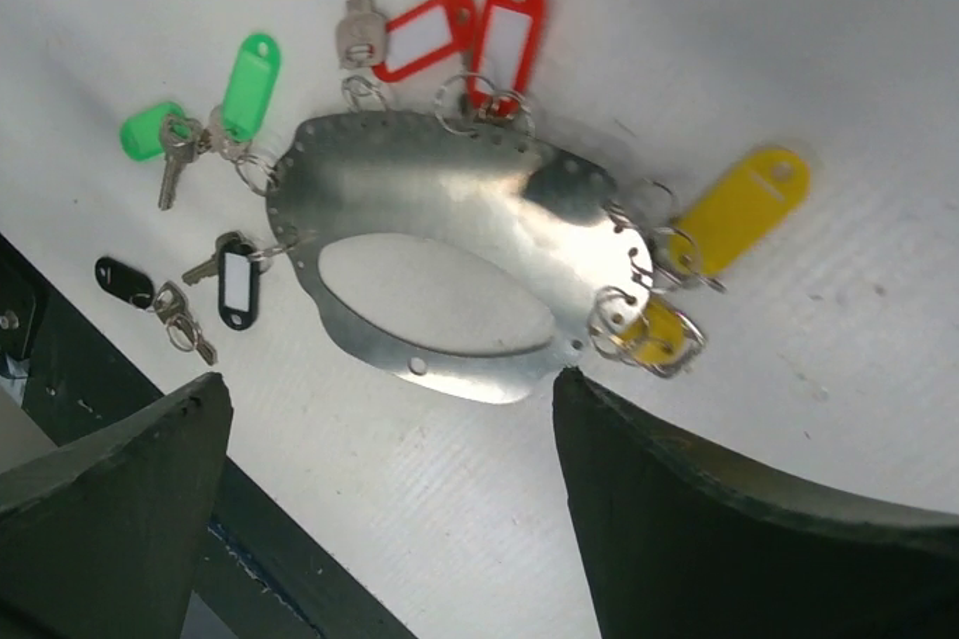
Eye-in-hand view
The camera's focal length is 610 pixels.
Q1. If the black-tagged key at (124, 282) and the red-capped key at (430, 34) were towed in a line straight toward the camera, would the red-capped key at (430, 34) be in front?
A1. yes

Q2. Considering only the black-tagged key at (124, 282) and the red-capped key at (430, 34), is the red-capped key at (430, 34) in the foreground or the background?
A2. the foreground

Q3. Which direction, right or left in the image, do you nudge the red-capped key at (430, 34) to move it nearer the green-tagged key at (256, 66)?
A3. left

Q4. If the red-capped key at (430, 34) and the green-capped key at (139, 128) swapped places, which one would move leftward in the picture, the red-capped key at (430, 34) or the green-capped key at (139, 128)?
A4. the red-capped key

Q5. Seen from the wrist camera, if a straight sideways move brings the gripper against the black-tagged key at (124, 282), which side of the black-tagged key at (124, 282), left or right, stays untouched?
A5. left

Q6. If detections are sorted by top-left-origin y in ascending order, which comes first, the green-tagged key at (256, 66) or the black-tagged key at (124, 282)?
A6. the green-tagged key

